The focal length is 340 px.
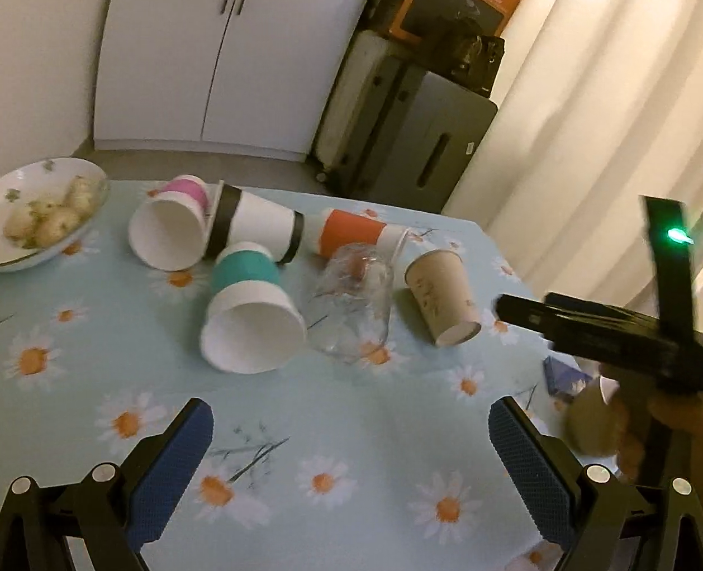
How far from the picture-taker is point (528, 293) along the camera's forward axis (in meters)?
0.519

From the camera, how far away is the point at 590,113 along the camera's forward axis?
0.751 m

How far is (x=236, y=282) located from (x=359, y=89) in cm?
123.9

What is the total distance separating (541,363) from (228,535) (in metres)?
0.407

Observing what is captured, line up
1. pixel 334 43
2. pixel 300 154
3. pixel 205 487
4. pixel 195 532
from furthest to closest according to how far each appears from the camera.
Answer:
pixel 300 154, pixel 334 43, pixel 205 487, pixel 195 532

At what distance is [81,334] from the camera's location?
0.216 m

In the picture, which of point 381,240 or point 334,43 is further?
point 334,43

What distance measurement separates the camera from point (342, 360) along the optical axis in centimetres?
29.9

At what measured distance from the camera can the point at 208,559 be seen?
0.146 m

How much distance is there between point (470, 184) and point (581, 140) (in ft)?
1.550

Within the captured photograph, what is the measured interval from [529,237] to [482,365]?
0.828 meters

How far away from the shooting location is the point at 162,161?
1213mm

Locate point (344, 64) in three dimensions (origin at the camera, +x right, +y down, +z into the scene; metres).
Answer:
(-0.031, -0.942, 1.255)

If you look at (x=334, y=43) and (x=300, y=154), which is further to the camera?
(x=300, y=154)

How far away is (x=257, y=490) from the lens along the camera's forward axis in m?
0.193

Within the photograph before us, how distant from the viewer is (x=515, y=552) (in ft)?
0.664

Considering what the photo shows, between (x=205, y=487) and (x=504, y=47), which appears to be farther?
(x=504, y=47)

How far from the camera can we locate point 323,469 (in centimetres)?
22.0

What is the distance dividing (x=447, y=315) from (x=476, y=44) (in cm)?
101.4

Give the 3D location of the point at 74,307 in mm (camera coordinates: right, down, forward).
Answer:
(-241, 14, 228)

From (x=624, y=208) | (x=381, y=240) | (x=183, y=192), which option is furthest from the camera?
(x=624, y=208)

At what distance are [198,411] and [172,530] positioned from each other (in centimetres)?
13.9

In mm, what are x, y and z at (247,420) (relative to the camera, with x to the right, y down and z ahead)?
(-75, 96, 228)
